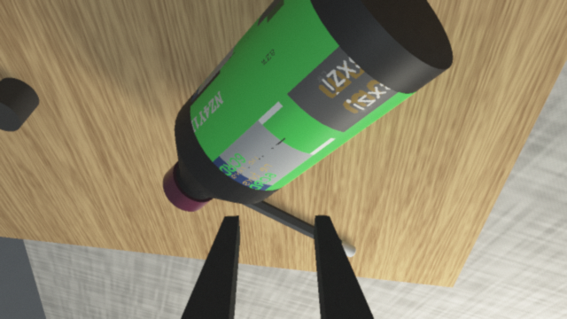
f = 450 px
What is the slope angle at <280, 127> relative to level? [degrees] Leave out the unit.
8

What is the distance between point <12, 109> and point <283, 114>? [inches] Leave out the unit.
7.0

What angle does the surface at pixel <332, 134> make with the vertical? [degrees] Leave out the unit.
65

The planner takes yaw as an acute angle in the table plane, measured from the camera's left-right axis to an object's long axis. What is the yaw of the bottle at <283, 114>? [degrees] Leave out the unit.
51

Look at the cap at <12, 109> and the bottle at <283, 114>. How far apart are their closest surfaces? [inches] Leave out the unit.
3.5

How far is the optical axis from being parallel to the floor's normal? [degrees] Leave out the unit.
47

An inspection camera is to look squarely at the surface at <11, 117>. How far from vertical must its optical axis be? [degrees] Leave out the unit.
1

